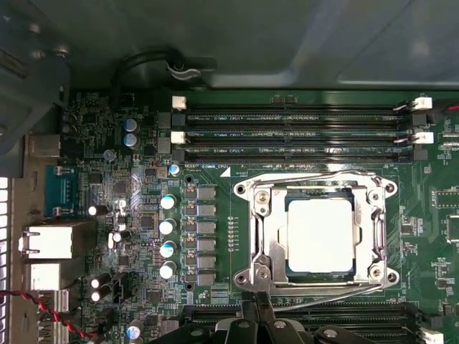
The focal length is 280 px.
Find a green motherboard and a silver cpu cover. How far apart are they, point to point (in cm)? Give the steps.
Green motherboard: pixel (115, 175), depth ≈ 17.6 cm
Silver cpu cover: pixel (318, 226), depth ≈ 16.8 cm
Offset across the image ≈ 12.7 cm
Depth offset = 17.6 - 16.8 = 0.8 cm
Total distance = √(offset across the image² + depth offset²) = √(12.7² + 0.8²) = 12.7 cm
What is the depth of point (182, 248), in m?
0.175
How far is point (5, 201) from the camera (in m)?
0.137
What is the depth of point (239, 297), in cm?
17.5
